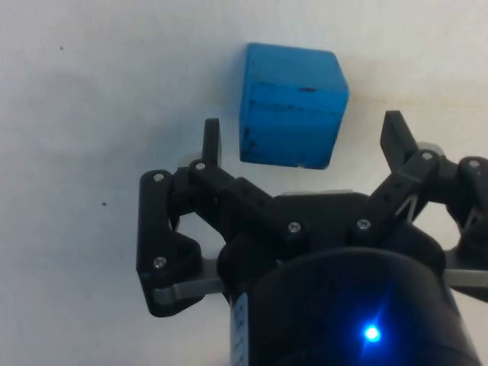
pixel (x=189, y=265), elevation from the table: 16.0cm.
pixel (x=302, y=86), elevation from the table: 5.1cm.
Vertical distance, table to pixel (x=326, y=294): 18.9cm.
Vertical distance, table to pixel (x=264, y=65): 3.2cm.
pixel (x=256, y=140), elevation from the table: 5.2cm.
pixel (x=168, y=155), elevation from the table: 0.0cm.
